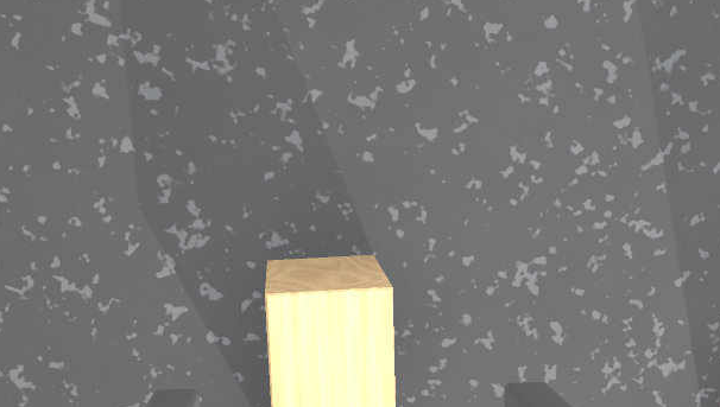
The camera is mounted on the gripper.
From the block at [332, 381], how far is the spot at pixel [700, 376]? Round it.
Answer:
around 14 centimeters
For this photo, is the spot at pixel [486, 44] or the block at [332, 381] closer to the camera?
Answer:
the block at [332, 381]
How far does the camera sit from the spot at pixel [408, 402]? Round it.
Answer:
around 25 centimeters
Along the viewing direction, how far away is the spot at pixel [593, 248]? Round it.
Answer:
around 25 centimeters
The spot at pixel [700, 376] or the spot at pixel [219, 62], which one's closer?
Answer:
the spot at pixel [219, 62]
Report the depth value at the spot at pixel [128, 360]. Round it.
Answer:
around 23 centimeters
Judging from the image, how far is the spot at pixel [128, 360] from the spot at pixel [408, 402]? Round it.
Answer:
around 10 centimeters
